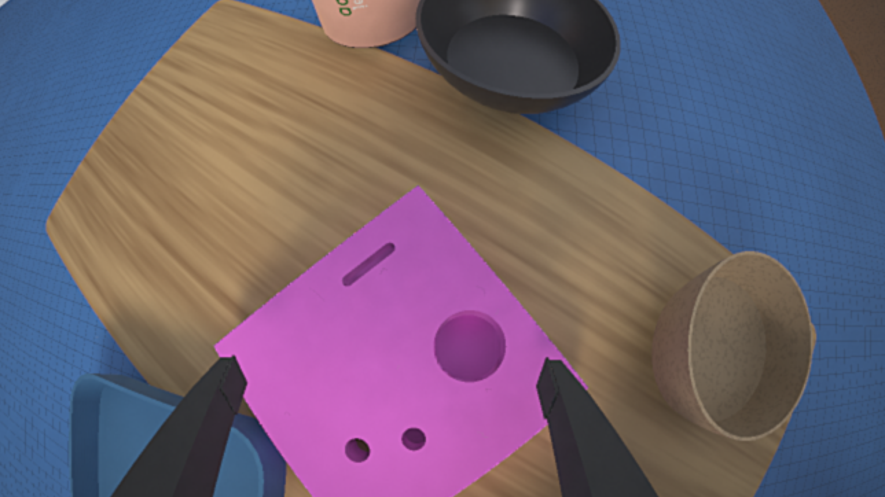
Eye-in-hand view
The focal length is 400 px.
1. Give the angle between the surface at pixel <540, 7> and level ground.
60 deg.
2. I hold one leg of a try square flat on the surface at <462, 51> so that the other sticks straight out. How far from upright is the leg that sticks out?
0 deg.
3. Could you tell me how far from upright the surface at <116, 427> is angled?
90 deg.
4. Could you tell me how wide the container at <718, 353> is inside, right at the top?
7.6 cm.
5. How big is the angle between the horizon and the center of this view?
75 deg.
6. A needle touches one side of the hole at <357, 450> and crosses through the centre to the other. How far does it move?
1.0 cm.
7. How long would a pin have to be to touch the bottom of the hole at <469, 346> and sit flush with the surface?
1.8 cm.
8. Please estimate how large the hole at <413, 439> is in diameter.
0.9 cm.
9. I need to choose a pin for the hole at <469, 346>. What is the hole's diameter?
2.8 cm.
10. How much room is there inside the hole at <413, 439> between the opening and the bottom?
1.3 cm.
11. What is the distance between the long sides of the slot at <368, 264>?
0.5 cm.
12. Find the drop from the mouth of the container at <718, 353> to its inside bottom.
3.1 cm.
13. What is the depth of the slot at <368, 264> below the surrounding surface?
0.8 cm.
